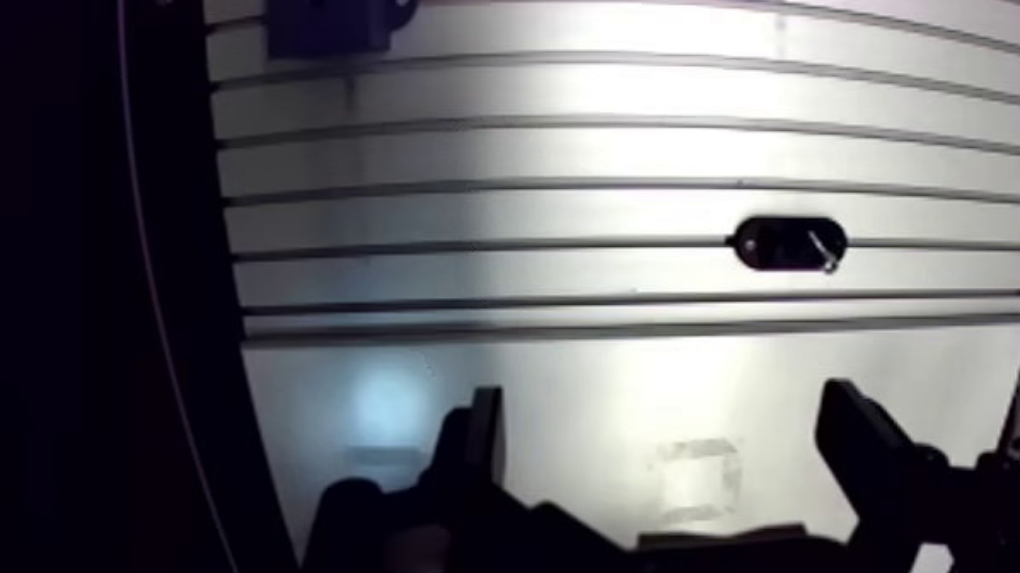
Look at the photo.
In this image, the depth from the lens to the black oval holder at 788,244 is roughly 52.2 centimeters.
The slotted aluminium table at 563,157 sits 50.4 centimeters from the camera.
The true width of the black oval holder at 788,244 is 4.6 centimeters.
